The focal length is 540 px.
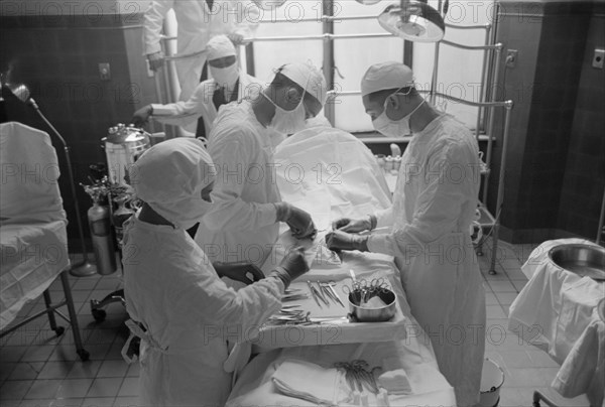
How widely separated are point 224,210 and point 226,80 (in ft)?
5.82

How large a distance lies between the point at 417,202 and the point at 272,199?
651mm

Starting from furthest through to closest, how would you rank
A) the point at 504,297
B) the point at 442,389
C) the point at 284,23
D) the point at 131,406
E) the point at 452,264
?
1. the point at 284,23
2. the point at 504,297
3. the point at 131,406
4. the point at 452,264
5. the point at 442,389

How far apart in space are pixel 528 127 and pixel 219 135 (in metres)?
2.98

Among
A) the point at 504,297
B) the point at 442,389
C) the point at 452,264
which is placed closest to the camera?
the point at 442,389

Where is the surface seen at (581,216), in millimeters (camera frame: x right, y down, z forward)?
(2237, 101, 4355)

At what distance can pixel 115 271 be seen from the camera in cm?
401

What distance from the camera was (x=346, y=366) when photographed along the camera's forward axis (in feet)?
5.58

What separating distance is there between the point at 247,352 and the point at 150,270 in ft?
1.40

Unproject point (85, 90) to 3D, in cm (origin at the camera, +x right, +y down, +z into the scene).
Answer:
(-165, -86, 412)

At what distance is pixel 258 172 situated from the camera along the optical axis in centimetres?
228

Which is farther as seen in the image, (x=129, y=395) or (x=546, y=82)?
(x=546, y=82)

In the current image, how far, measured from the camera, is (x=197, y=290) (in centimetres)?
158

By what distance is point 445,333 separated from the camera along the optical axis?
227cm

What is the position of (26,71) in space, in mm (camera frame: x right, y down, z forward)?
(-2064, -992, 4062)

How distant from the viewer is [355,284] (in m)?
2.01

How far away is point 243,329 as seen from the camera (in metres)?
1.63

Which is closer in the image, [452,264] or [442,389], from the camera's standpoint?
[442,389]

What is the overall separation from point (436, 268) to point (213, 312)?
101cm

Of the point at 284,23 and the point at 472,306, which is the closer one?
the point at 472,306

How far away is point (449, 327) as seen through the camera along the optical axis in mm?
2268

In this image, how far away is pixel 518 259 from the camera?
14.3ft

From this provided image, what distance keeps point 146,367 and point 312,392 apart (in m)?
0.62
